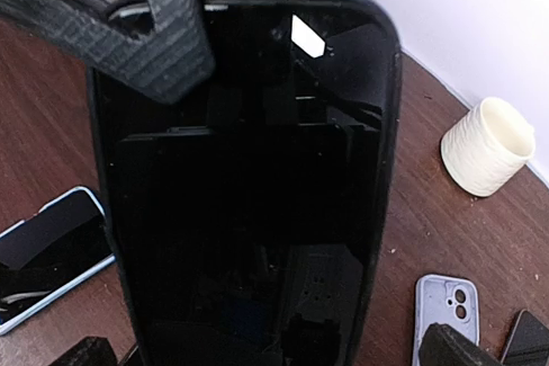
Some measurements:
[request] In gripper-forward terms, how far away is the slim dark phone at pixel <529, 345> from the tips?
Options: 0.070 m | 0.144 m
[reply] 0.144 m
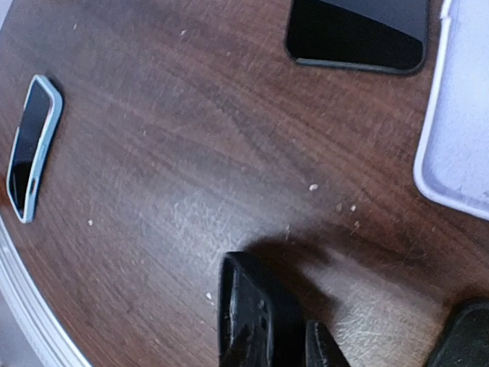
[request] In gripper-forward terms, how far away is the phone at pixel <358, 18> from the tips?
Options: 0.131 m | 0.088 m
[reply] 0.088 m
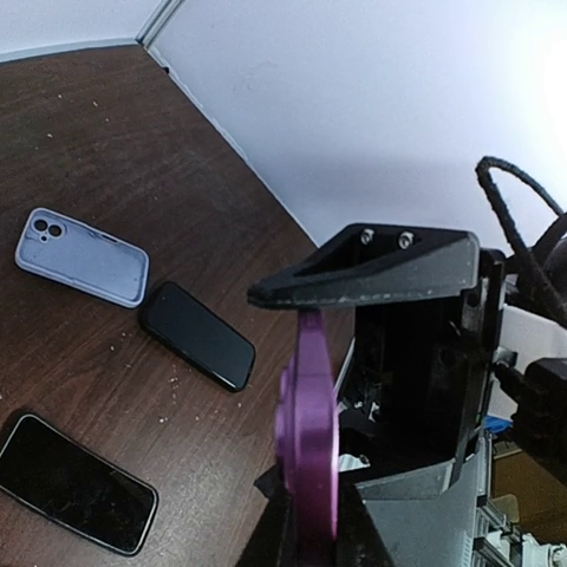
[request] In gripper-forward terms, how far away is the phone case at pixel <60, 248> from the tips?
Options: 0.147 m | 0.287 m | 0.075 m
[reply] 0.287 m
